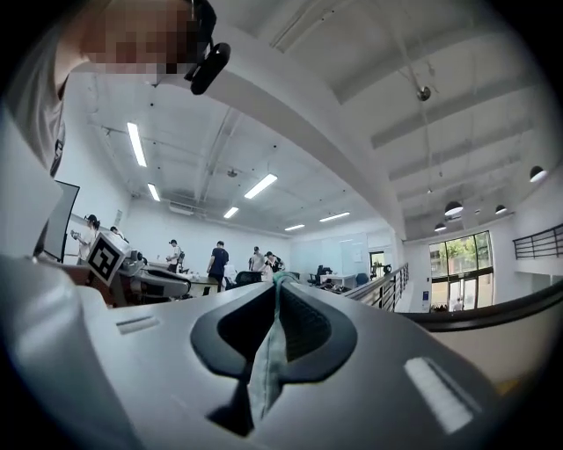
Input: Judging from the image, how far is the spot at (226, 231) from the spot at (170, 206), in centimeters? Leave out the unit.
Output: 251.0
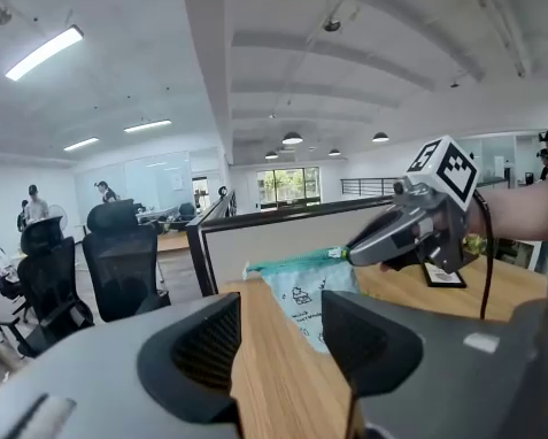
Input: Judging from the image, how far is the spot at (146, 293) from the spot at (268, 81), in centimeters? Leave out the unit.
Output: 482.7
